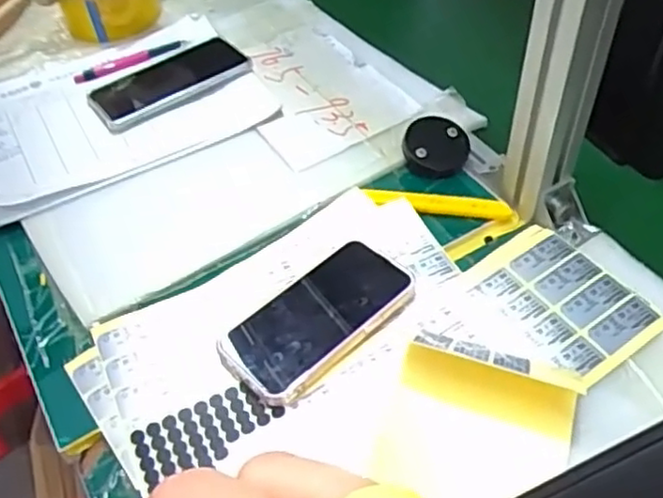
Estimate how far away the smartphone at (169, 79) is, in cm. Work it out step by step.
Opposite edges: (97, 115), (239, 51)
Actual span parallel to the image plane ~ 16.6 cm
Span in pixels = sqrt((239 - 97)**2 + (115 - 51)**2) = 156 px
Focal length ~ 690 px
Distance = focal length * actual span / span in pixels = 690 * 16.6 / 156 = 73.4 cm
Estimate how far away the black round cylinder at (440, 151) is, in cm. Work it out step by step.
Opposite edges: (401, 146), (470, 146)
Actual span parallel to the image plane ~ 6.3 cm
Span in pixels = 470 - 401 = 69 px
Distance = focal length * actual span / span in pixels = 690 * 6.3 / 69 = 63.0 cm
